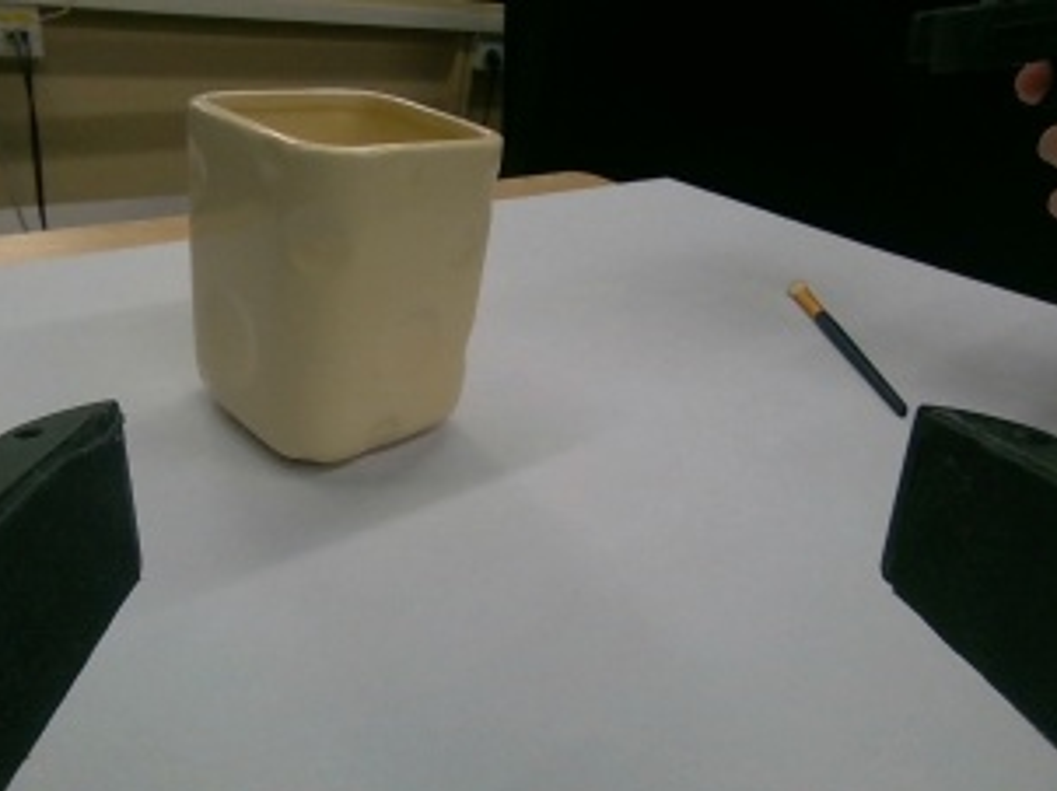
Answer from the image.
Question: If the camera rolled a full turn around its lens axis, which side of the image would the cup be on, right or left?
Answer: left

Question: If we cropped this photo down to only its left half, would the cup still be in it?
Answer: yes

